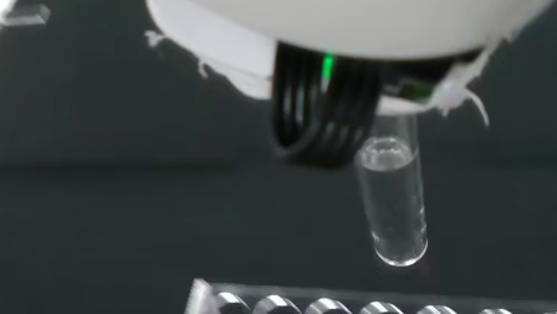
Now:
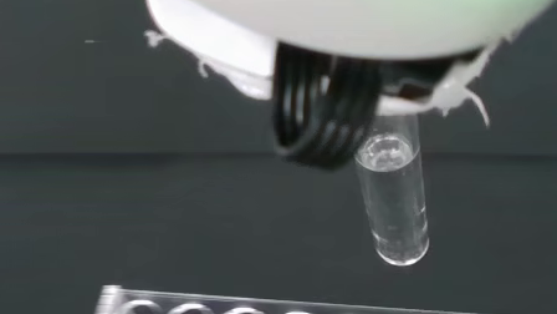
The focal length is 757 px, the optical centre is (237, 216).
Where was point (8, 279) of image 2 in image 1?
[92, 279]
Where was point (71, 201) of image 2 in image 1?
[147, 204]
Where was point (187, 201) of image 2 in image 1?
[259, 202]
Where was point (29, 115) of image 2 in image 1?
[102, 122]
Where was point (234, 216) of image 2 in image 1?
[306, 216]
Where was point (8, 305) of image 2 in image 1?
[93, 304]
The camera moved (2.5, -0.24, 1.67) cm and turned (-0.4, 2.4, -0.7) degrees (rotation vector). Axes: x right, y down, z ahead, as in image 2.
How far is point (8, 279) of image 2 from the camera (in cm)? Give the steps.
In image 1: (92, 279)
Lens distortion: small
With the camera's turn undone = (92, 279) rotated by (0.4, -2.4, 0.7) degrees = (58, 272)
Shift in x = 58 − 8 = 50 px
Pixels from centre = 58 − 237 = -179 px
Depth = (focal length × move right − pixels from centre × move ahead) / shift = (757 × 2.5 − (-179) × 1.67) / 50 = (1892.5 − (-298.93)) / 50 = 2191.43 / 50 = 43.8 cm
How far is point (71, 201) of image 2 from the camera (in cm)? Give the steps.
In image 1: (147, 204)
Lens distortion: small
With the camera's turn undone = (147, 204) rotated by (0.4, -2.4, 0.7) degrees = (115, 197)
Shift in x = 115 − 71 = 44 px
Pixels from centre = 115 − 237 = -122 px
Depth = (focal length × move right − pixels from centre × move ahead) / shift = (757 × 2.5 − (-122) × 1.67) / 44 = (1892.5 − (-203.74)) / 44 = 2096.24 / 44 = 47.6 cm
